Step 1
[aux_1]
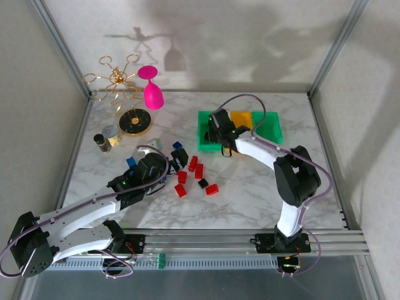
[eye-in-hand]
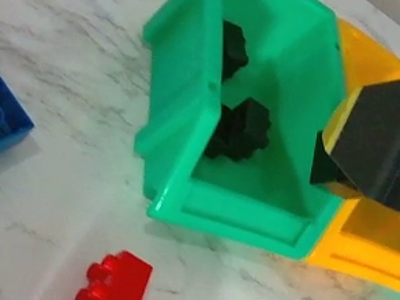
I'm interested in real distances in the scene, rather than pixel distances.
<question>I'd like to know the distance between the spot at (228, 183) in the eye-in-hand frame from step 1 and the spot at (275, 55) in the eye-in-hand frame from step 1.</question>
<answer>Roughly 11.9 cm in a straight line.</answer>
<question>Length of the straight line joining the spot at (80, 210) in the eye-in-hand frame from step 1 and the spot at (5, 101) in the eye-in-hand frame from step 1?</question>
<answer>It's about 7.0 cm.</answer>
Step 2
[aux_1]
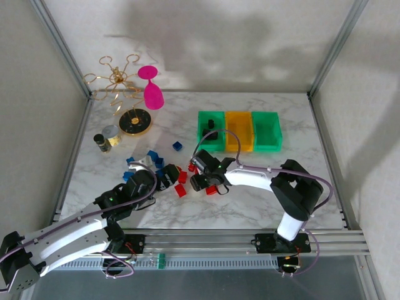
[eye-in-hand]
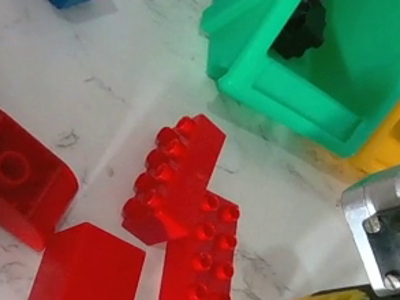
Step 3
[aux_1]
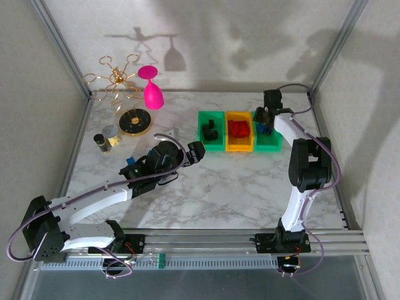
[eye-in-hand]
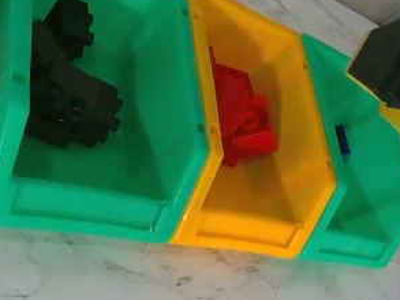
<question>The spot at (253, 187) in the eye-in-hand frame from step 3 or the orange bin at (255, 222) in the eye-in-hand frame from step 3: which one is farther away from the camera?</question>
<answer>That would be the spot at (253, 187) in the eye-in-hand frame from step 3.</answer>
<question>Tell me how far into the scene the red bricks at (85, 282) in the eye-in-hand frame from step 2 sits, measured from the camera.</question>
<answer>Somewhere near 20.1 cm.</answer>
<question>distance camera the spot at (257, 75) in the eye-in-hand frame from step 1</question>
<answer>The camera is 43.5 cm from the spot at (257, 75) in the eye-in-hand frame from step 1.</answer>
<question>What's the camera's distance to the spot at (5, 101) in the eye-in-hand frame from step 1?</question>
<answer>About 27.2 cm from the camera.</answer>
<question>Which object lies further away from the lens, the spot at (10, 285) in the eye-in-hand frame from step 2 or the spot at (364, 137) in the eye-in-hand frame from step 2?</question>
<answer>That would be the spot at (364, 137) in the eye-in-hand frame from step 2.</answer>
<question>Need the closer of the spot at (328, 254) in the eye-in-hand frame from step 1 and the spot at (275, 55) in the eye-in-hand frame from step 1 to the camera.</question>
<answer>The spot at (328, 254) in the eye-in-hand frame from step 1 is closest.</answer>
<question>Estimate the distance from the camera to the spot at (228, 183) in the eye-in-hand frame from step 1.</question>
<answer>The camera is 37.4 cm from the spot at (228, 183) in the eye-in-hand frame from step 1.</answer>
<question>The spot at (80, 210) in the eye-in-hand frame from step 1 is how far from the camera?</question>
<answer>Somewhere near 29.6 cm.</answer>
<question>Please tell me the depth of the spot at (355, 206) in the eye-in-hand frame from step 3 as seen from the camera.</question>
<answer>The depth is 50.6 cm.</answer>
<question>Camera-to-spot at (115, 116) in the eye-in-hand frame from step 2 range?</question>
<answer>Approximately 27.7 cm.</answer>
